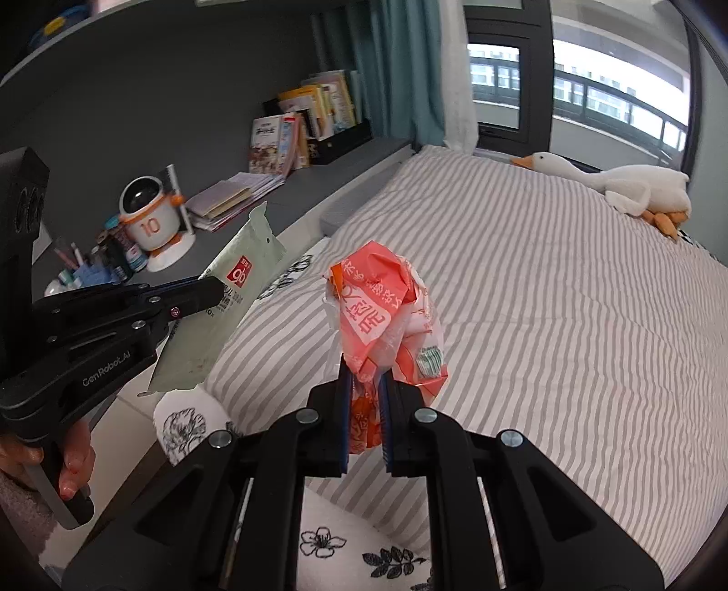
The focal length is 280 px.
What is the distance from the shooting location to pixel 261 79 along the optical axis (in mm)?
780

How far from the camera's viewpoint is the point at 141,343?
0.279 feet

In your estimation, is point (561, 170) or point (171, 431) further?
point (561, 170)

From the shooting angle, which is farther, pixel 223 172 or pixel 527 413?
pixel 223 172

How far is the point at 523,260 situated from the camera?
549 mm

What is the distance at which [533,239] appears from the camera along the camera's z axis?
23.31 inches

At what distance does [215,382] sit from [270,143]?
2.602ft

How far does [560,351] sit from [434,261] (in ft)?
1.022

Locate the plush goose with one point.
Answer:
[628,184]

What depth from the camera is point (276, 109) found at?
2.812 feet

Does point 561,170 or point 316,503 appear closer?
point 316,503

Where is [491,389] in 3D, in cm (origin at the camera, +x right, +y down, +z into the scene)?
(18.9, 14.3, 36.4)

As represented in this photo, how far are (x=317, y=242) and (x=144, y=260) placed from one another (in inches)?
21.09

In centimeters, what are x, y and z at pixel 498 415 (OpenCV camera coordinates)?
(18.9, 17.2, 33.2)

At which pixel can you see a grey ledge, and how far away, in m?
(291, 200), 0.758 m

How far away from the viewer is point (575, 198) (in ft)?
2.069

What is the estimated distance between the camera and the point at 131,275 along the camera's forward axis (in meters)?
0.626

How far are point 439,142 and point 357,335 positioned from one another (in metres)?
1.173

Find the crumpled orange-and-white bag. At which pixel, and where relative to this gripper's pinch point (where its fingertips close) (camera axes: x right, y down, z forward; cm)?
(387, 314), offset (0.9, -2.8, -1.7)

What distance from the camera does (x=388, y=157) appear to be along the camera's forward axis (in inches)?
36.72
